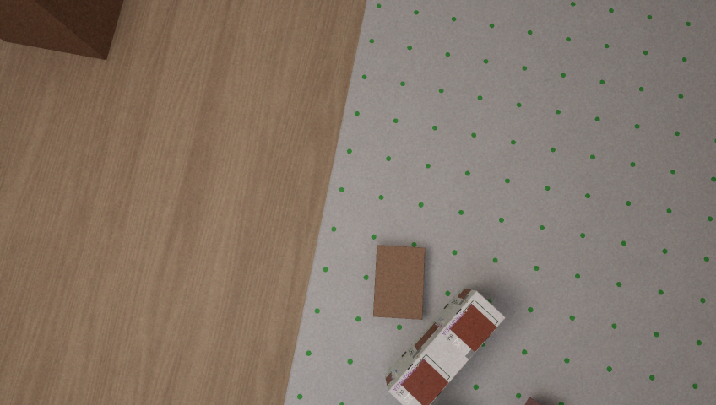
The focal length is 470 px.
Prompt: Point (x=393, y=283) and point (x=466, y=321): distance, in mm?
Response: 107 mm

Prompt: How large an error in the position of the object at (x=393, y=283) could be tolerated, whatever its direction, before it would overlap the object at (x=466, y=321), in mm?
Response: 13 mm

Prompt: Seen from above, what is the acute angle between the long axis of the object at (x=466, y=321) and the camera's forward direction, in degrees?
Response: 46°

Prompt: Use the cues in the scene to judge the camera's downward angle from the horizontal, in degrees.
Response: 82°

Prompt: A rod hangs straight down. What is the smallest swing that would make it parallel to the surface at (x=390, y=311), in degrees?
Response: 90°

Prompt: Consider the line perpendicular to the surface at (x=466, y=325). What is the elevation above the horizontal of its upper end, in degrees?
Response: 90°

